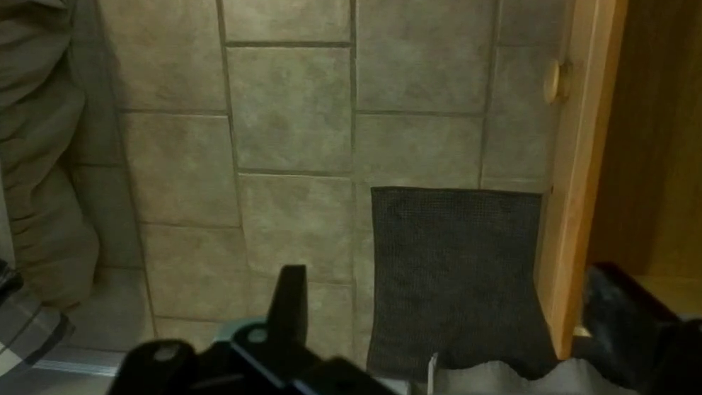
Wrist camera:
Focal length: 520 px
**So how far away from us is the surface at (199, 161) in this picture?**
roughly 143.4 cm

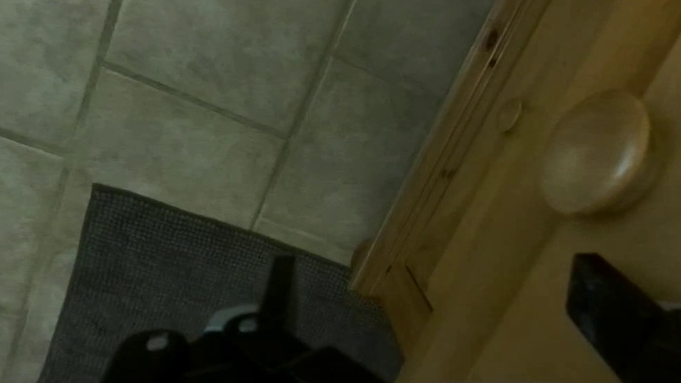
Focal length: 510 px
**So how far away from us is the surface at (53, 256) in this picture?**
roughly 92.5 cm

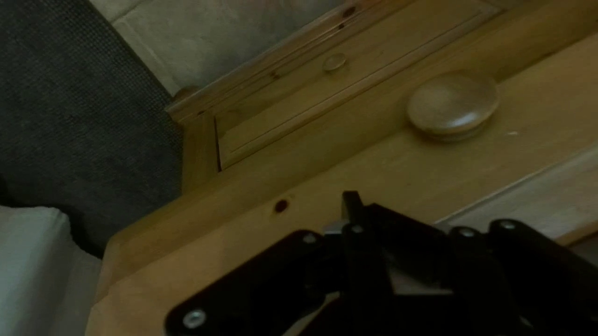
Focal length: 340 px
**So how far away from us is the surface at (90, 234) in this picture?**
roughly 105.0 cm

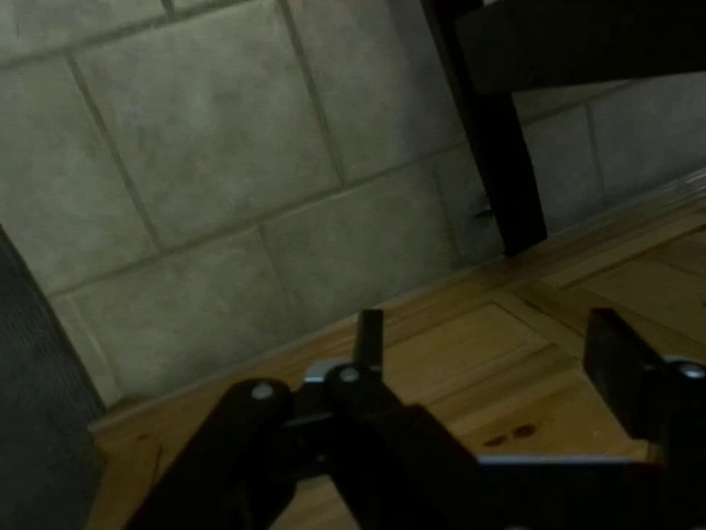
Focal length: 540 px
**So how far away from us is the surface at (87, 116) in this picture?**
roughly 83.7 cm

